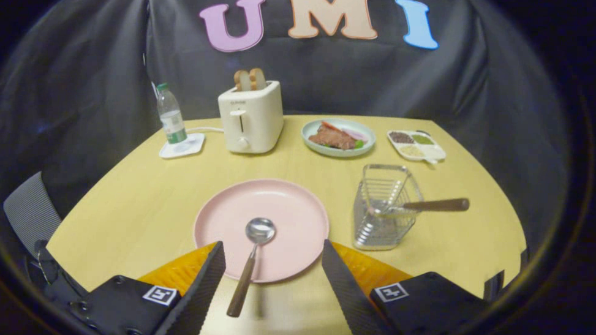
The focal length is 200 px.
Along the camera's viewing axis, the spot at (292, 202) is 35 centimeters out.
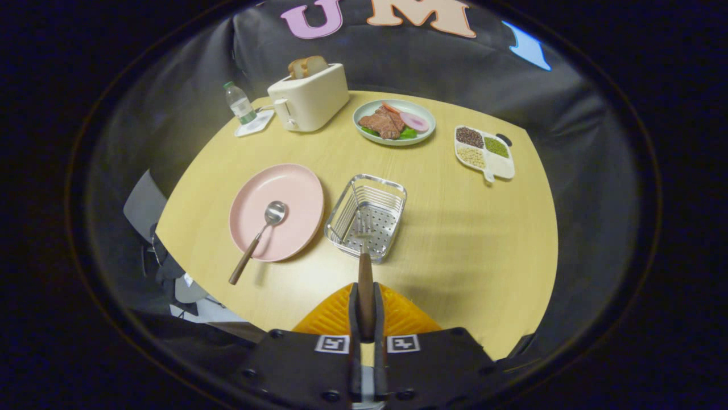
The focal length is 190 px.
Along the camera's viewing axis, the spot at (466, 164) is 35 centimeters out.
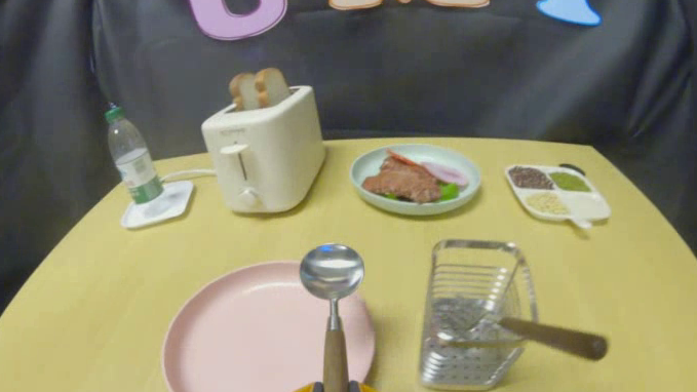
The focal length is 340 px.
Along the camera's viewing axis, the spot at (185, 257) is 44 centimeters out.
